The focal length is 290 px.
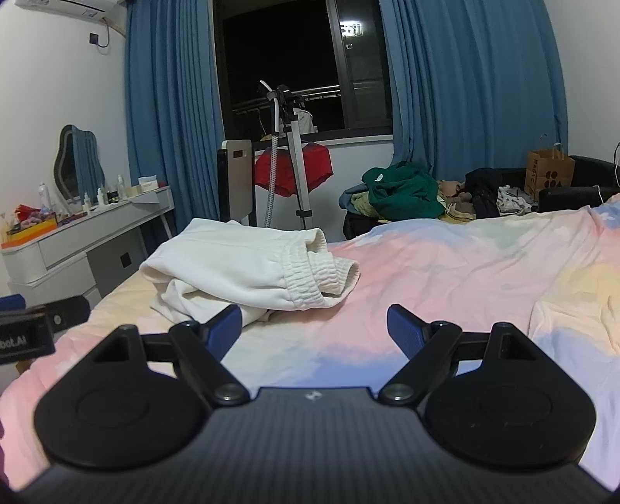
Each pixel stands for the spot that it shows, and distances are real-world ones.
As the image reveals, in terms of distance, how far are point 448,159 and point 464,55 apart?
2.426 ft

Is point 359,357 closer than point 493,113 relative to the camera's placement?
Yes

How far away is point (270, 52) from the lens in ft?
5.937

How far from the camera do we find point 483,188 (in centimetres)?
128.9

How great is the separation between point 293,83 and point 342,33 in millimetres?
525

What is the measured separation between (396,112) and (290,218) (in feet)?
3.186

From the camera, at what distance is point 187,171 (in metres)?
1.892

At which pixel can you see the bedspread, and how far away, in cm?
(465, 263), 52.2 cm

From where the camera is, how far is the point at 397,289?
1.588 ft

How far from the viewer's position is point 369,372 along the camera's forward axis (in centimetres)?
31.3

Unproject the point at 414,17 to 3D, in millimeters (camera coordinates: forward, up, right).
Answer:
(1336, 1428, 631)

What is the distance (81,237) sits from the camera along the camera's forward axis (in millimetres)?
1062

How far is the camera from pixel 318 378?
0.316 m

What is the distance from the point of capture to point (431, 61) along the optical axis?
1.431 metres

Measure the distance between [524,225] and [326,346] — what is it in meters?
0.610

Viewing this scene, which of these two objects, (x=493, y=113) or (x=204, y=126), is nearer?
(x=493, y=113)

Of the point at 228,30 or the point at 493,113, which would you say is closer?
the point at 493,113

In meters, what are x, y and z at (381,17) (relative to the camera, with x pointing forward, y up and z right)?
(1.435, 1.480, 0.438)
